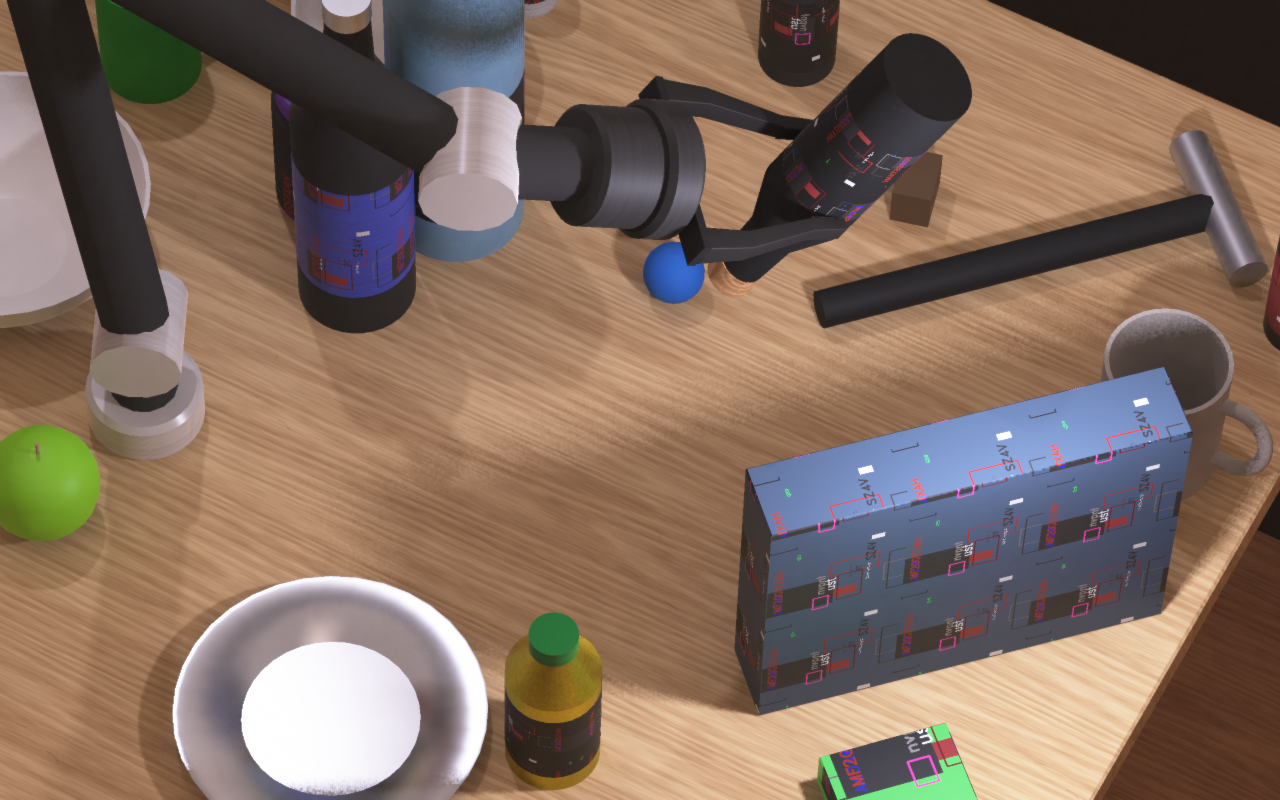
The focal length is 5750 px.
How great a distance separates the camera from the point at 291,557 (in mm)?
3584

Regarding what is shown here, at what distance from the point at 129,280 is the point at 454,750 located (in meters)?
0.347

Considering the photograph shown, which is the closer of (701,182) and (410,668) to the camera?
(701,182)

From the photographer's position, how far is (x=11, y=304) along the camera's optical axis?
3.680m

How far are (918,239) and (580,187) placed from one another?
18.93 inches

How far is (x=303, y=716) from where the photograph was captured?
11.534 ft

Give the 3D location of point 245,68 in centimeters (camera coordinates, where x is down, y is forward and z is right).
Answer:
(-18.7, 323.8, -22.2)

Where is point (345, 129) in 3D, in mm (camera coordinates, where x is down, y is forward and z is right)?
(-153, 3257, -167)

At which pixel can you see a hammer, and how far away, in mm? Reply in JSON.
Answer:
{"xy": [1071, 246], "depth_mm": 3700}

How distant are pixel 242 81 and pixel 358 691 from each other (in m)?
0.478

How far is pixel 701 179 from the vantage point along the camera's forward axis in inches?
130.56

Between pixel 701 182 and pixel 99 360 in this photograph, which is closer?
pixel 701 182

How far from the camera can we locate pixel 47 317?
3627mm

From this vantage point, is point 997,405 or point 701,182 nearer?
point 701,182

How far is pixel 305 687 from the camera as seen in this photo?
3.527 metres

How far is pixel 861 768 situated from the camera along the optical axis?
3473mm

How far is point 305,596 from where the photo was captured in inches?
139.90

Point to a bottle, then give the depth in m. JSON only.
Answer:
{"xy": [553, 704], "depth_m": 3.415}

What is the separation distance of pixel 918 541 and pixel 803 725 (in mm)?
173
